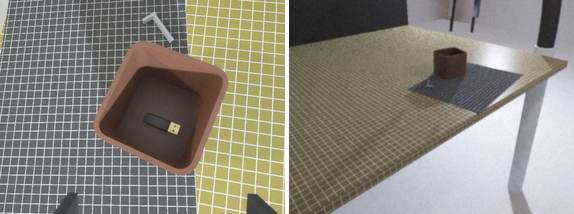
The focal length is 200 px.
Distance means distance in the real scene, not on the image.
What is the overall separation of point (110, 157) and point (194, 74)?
13.6 cm

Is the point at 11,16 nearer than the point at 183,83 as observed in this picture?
No

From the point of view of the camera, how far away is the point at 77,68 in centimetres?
27.1

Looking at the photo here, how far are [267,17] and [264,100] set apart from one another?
114 mm

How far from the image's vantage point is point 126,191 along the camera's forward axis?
233 mm

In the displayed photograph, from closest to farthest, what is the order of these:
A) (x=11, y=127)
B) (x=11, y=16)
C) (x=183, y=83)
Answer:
(x=183, y=83)
(x=11, y=127)
(x=11, y=16)

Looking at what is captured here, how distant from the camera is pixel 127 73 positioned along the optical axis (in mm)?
192

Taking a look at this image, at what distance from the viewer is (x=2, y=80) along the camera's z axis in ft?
0.906

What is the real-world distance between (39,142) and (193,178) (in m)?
0.193

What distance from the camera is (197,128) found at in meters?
0.202

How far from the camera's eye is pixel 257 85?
0.246 metres

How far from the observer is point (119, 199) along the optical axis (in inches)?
9.12

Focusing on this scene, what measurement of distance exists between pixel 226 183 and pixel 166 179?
0.218 feet

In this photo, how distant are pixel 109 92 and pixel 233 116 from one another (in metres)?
0.156

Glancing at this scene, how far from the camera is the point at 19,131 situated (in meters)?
0.259

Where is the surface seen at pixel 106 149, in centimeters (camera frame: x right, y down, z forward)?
(-4.4, 5.2, 24.5)

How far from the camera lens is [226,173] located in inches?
9.00

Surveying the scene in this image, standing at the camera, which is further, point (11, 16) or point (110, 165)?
point (11, 16)

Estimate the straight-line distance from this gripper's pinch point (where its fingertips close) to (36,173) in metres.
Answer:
0.204

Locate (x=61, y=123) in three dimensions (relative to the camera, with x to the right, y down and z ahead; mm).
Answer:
(-104, 21, 256)

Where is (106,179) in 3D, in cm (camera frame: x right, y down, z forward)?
(-4.2, 8.6, 23.7)

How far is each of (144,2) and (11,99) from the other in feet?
0.740

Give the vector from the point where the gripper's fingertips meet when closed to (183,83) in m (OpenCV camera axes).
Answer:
(0.037, -0.076, 0.131)

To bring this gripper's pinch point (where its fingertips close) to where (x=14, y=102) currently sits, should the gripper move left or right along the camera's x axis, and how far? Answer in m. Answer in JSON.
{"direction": "left", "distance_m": 0.180}

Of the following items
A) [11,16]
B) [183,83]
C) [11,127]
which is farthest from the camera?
[11,16]

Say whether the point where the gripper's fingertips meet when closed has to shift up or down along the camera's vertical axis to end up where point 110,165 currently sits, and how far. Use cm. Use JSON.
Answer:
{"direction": "down", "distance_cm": 2.2}
